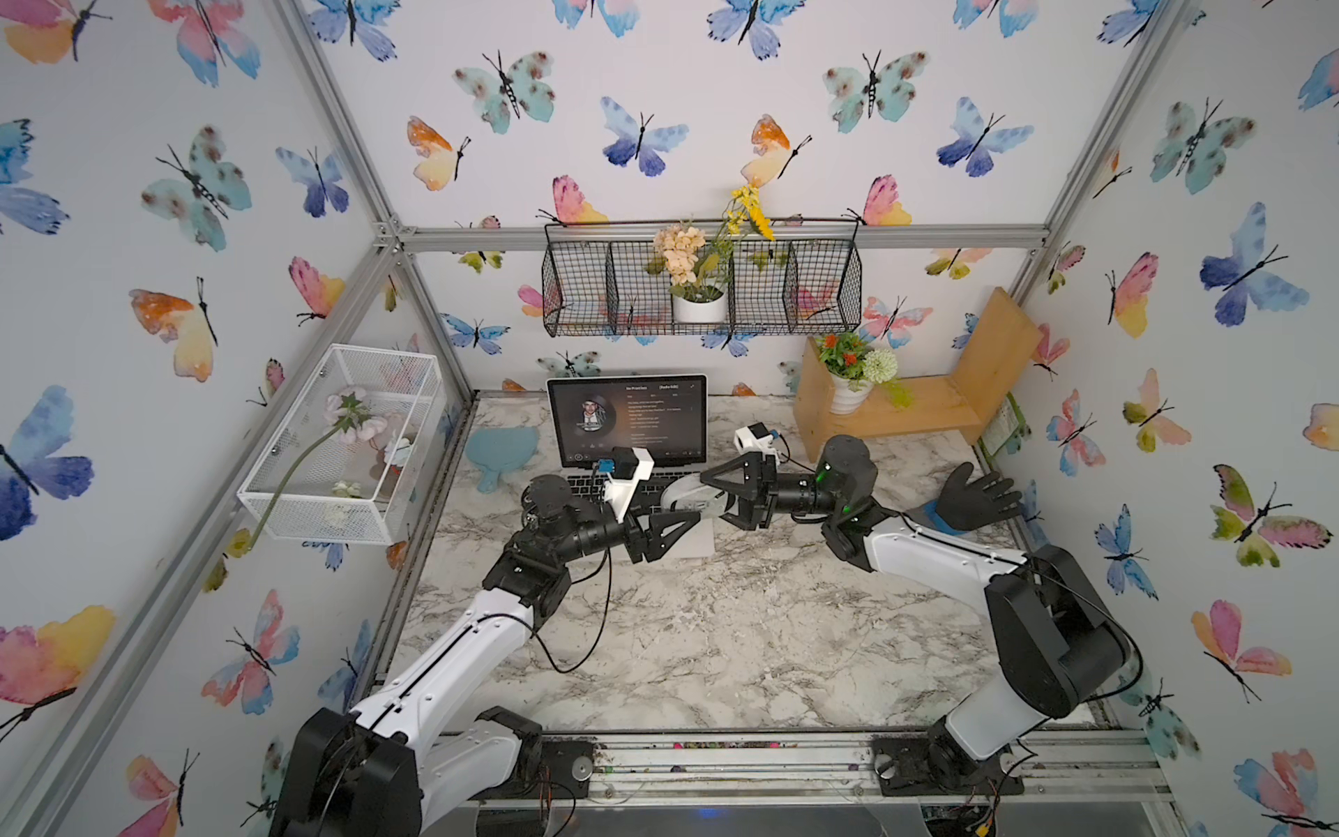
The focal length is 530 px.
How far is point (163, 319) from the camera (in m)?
0.58
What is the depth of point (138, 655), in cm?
48.1
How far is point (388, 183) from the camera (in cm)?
90.8
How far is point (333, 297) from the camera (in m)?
0.83
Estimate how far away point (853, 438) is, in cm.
67.3
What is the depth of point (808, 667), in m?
0.85
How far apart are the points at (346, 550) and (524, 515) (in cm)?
49.4
